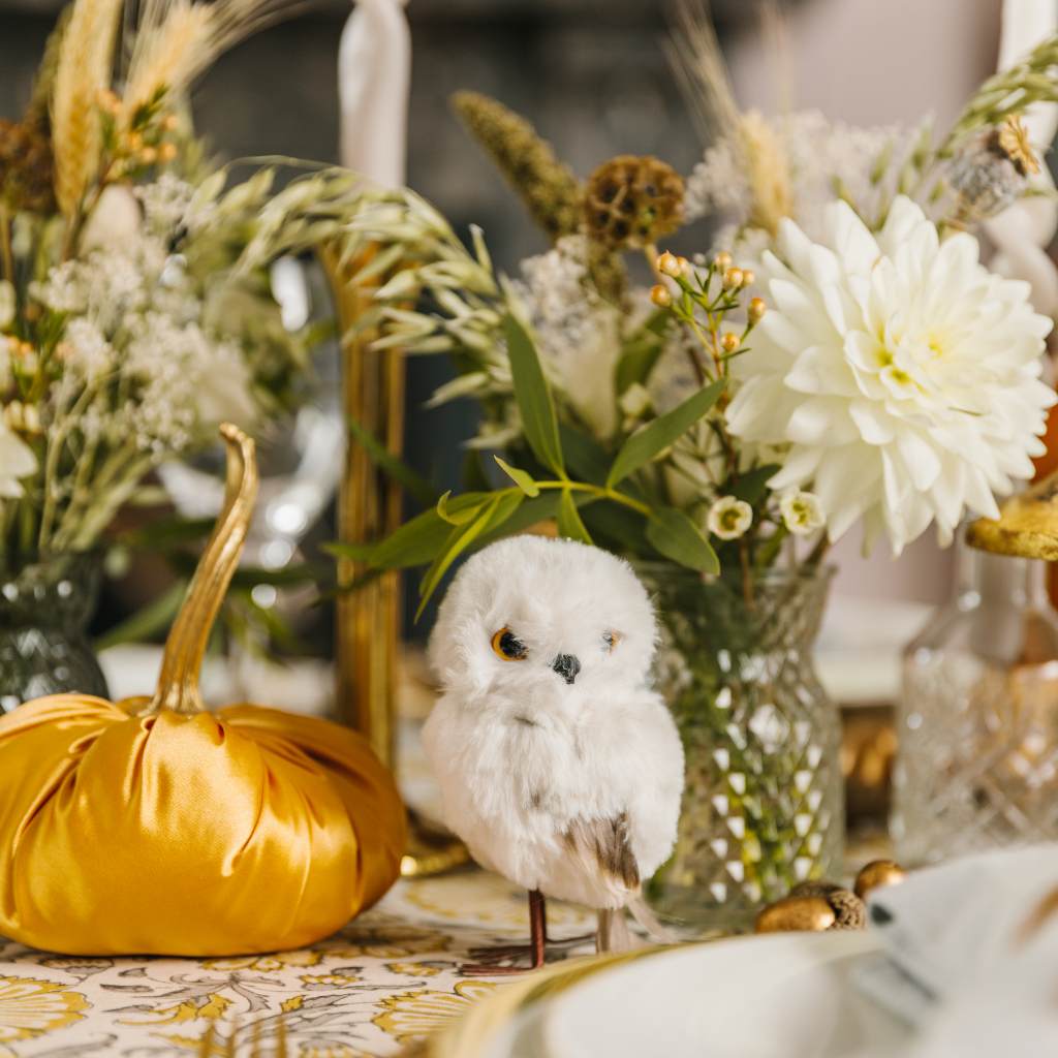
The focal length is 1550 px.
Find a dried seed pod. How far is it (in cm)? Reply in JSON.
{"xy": [993, 168], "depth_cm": 55.9}
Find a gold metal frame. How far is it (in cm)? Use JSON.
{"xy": [360, 528], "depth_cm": 66.7}
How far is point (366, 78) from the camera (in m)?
0.648
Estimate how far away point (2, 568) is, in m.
0.614
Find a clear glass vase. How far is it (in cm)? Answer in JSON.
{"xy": [748, 742], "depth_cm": 58.4}
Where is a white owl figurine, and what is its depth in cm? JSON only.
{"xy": [556, 727], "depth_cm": 49.8}
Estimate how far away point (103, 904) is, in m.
0.510
